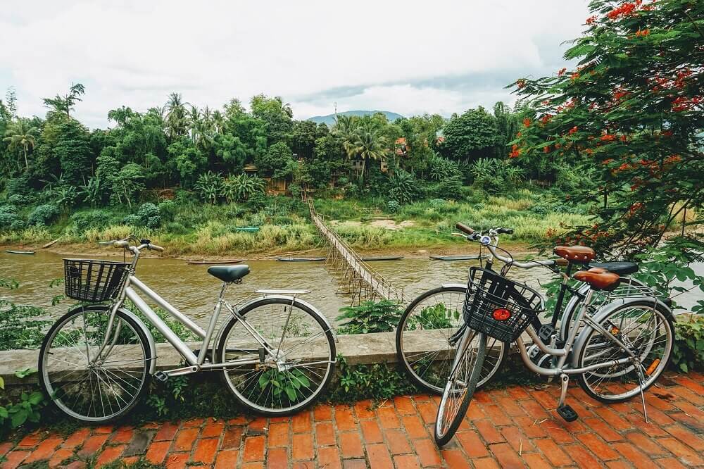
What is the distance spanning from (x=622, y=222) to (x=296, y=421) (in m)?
2.89

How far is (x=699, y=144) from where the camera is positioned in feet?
8.88

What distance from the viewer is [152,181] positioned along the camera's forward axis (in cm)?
2392

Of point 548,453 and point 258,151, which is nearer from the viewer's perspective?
point 548,453

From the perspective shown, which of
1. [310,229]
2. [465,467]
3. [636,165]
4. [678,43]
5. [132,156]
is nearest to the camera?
[465,467]

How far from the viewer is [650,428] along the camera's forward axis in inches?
74.2

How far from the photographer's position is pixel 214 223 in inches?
772

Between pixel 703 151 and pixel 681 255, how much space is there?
3.02ft

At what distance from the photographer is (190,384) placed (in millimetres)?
2045

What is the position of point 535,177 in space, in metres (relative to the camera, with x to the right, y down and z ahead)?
(13.88, -4.34, 29.19)

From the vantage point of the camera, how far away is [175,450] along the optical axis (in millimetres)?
1767

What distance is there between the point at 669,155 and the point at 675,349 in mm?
1400

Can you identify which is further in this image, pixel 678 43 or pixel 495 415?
pixel 678 43

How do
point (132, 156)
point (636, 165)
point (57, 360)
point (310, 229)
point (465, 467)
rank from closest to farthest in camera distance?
point (465, 467) < point (57, 360) < point (636, 165) < point (310, 229) < point (132, 156)

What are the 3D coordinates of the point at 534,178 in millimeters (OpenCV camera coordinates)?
(13829, -4237, 29188)

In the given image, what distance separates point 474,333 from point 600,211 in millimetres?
2063

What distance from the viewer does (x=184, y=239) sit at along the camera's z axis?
1806cm

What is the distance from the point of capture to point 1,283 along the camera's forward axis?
11.2 feet

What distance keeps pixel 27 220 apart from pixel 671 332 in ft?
88.2

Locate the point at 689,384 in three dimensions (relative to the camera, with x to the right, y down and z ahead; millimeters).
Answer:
(1966, 876, 2246)

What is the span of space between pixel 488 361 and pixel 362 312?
3.25 feet

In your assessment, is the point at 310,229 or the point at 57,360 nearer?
the point at 57,360

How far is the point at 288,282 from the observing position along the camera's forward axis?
510 inches
